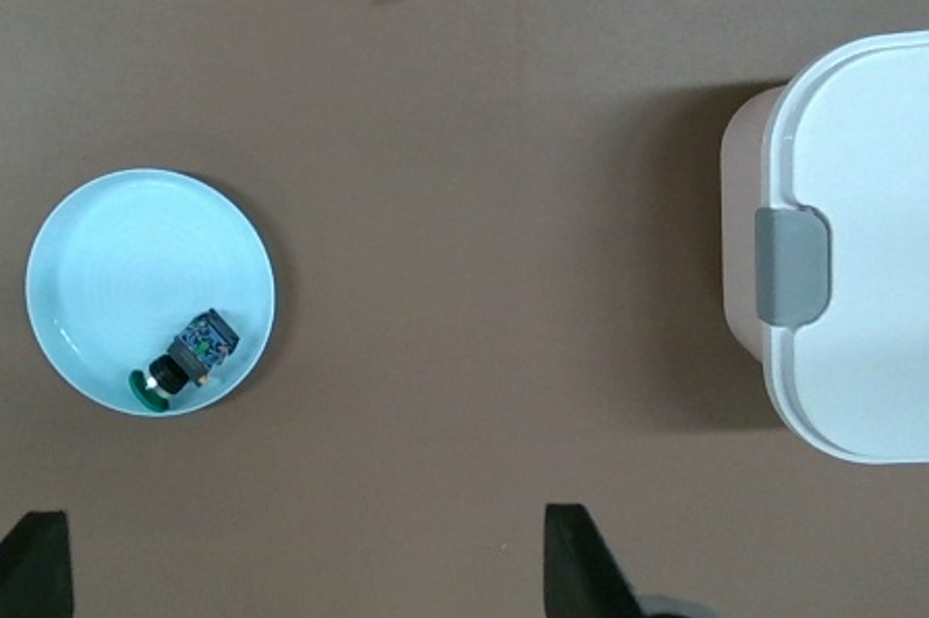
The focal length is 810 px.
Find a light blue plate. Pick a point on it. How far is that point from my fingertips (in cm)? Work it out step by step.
Where the fingertips would meet: at (312, 524), depth ~ 16.4 cm
Light blue plate: at (142, 251), depth ~ 60.1 cm
Forward = object depth - fingertip depth = 60.1 - 16.4 = 43.7 cm
Right of the fingertips ~ -15.5 cm
Down from the fingertips ~ -3.9 cm
Straight-line distance = sqrt(forward**2 + right**2 + down**2) = sqrt(43.7**2 + (-15.5)**2 + (-3.9)**2) = 46.5 cm
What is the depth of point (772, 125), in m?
0.430
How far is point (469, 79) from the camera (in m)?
0.577
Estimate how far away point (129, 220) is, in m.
0.598
